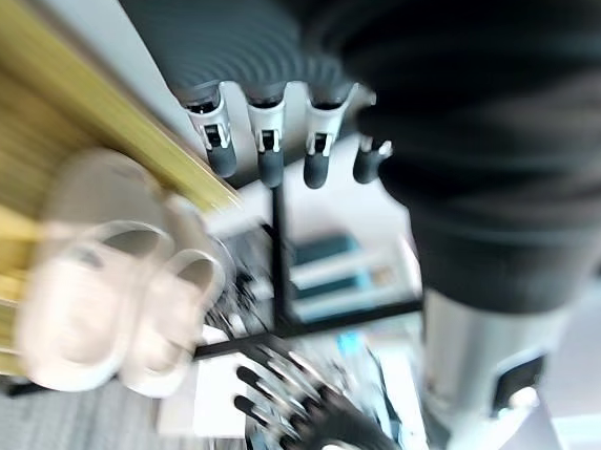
Input: Could you estimate how far the point at (523,73) is from the camera? Measure in centimetres.
Output: approximately 5.1cm
Input: From where the camera sits, does the point at (20,9) lie nearer than the point at (156,427)? True or false?
Output: true
Input: Distance from the point at (523,73) to the point at (20,9)? Measure in centimetres.
Output: approximately 37.6cm
Input: Estimate depth: the point at (432,147). Measure in centimetres.
Output: approximately 6.6cm
Input: From this vantage point, how far off is the point at (473,280)? Measure in centimetres.
Output: approximately 10.4cm
Input: the depth at the point at (547,276)? Measure in centimetres.
Output: approximately 9.1cm
Input: How much distance separates the camera from the point at (464,325)? Measure in centimetres.
Output: approximately 12.3cm
